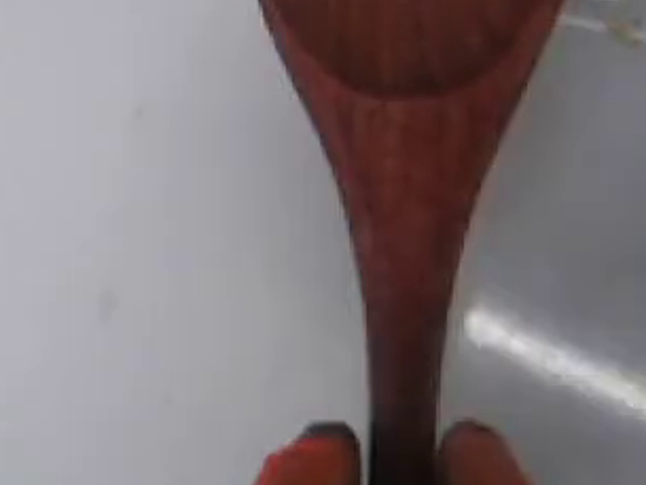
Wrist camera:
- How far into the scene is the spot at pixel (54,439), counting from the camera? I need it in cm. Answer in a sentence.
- Along the camera's viewing axis, the spot at pixel (54,439) is 15.1 cm out.
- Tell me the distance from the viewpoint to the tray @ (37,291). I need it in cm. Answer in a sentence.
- From where the picture was taken, the tray @ (37,291) is about 15.8 cm away.
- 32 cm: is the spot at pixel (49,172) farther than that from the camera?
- Nope
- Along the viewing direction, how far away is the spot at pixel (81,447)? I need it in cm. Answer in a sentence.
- The estimated depth of the spot at pixel (81,447) from the camera is 15.0 cm.
